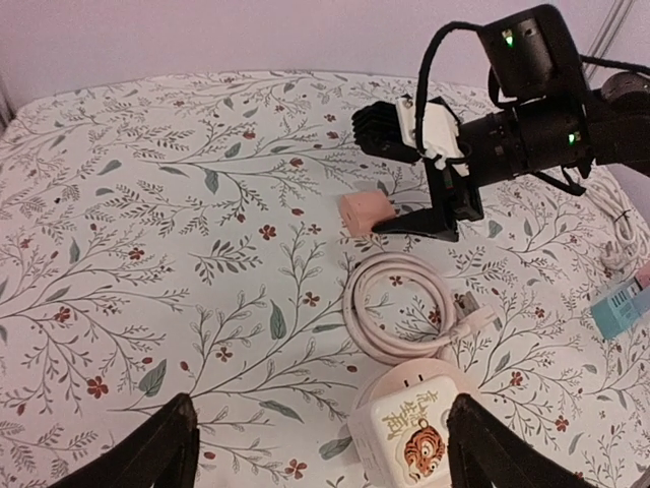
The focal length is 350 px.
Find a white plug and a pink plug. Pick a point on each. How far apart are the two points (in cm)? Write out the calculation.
White plug: pixel (398, 419), depth: about 16.3 cm
Pink plug: pixel (364, 208), depth: about 33.5 cm
Offset in the image plane: about 12.4 cm
Depth offset = 33.5 - 16.3 = 17.2 cm
Total distance = sqrt(offset in the image plane^2 + depth offset^2) = sqrt(12.4^2 + 17.2^2) = 21.2 cm
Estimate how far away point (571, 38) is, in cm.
16.5
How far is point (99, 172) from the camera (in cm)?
34.0
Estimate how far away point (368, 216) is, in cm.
33.3
